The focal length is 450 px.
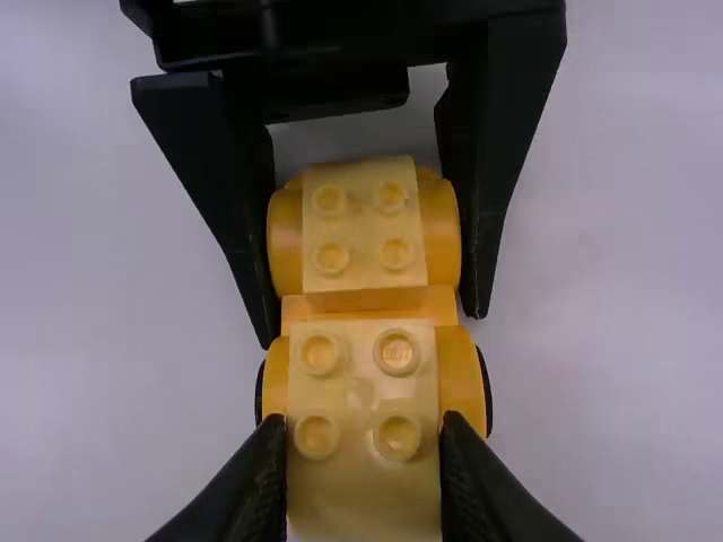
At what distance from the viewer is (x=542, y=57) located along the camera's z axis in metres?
0.099

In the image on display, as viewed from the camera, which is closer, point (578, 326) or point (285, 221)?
point (285, 221)

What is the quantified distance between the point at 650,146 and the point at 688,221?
33 mm

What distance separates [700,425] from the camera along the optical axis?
13.2 centimetres

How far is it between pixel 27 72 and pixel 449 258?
213 mm

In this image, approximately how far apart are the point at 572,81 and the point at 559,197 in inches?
2.16

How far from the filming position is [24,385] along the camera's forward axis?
0.489 feet

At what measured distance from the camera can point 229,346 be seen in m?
0.149

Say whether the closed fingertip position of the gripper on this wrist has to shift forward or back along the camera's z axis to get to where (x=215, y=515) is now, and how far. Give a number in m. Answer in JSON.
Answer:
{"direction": "back", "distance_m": 0.038}

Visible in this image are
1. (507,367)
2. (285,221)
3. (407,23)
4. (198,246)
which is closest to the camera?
(407,23)

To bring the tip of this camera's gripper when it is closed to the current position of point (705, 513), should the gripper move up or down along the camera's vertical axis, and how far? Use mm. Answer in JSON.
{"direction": "down", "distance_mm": 32}

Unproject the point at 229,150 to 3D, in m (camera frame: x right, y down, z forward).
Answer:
(-0.032, -0.030, 0.105)

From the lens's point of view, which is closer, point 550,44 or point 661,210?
point 550,44

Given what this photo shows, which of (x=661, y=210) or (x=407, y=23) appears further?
(x=661, y=210)

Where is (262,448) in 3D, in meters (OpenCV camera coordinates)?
(-0.017, 0.030, 0.076)

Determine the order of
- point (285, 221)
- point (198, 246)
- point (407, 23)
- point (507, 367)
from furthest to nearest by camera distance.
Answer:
point (198, 246)
point (507, 367)
point (285, 221)
point (407, 23)

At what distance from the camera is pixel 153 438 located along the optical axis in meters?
0.140

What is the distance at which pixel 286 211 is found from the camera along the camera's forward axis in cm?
12.0

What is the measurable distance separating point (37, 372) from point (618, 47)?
255mm

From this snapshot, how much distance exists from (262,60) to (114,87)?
130mm

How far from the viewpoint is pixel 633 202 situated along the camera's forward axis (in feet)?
0.519

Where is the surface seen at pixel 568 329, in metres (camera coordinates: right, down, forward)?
(0.067, 0.017, 0.144)

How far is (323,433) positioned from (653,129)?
0.548 feet

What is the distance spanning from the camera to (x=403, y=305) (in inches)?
4.59

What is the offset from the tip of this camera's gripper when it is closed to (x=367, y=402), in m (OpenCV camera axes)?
(0.000, -0.007, 0.002)

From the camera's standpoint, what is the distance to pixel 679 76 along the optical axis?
17.6cm

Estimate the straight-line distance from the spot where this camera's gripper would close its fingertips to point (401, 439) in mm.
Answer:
8
